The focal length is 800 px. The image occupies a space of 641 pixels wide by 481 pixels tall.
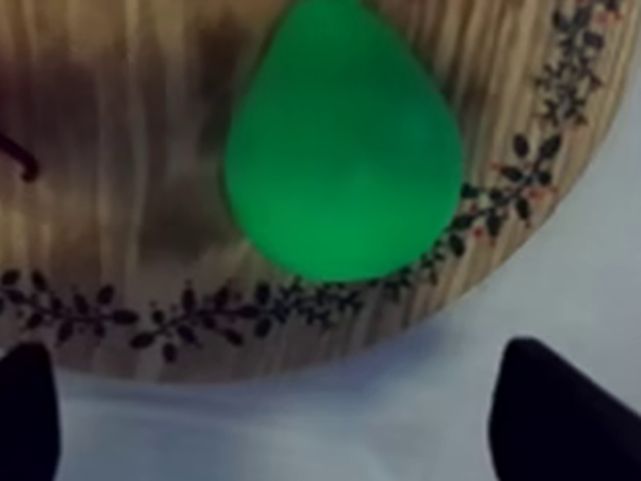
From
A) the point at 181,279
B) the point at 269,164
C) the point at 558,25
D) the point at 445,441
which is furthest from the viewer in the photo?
the point at 445,441

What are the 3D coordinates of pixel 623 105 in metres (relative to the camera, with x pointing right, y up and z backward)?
(0.111, 0.048, -0.271)

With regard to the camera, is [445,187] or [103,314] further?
[103,314]

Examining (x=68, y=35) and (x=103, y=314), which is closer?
(x=68, y=35)

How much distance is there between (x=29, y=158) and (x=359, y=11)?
0.386 feet

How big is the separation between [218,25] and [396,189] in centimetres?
8.7

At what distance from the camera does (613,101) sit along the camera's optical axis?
259mm

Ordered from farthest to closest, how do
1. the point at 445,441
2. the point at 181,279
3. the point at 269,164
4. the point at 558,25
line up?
1. the point at 445,441
2. the point at 181,279
3. the point at 558,25
4. the point at 269,164

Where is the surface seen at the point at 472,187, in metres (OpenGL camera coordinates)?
(0.053, 0.018, -0.274)

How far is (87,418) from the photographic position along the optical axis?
0.306 m

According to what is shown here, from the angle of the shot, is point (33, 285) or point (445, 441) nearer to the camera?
point (33, 285)

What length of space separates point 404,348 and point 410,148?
0.349 feet

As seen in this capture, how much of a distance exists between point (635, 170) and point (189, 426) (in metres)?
0.200

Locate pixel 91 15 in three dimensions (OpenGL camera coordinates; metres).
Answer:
(-0.077, 0.077, -0.253)

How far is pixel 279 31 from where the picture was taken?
0.239 metres

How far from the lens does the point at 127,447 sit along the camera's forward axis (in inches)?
12.25

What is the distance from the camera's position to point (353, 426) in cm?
31.2

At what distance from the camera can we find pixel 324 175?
219mm

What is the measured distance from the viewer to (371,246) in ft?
0.757

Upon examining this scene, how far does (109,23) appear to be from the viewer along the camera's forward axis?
0.835ft

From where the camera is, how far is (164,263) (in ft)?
0.918

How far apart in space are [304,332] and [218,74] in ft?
0.319

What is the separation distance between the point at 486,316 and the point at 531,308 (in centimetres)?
1.8
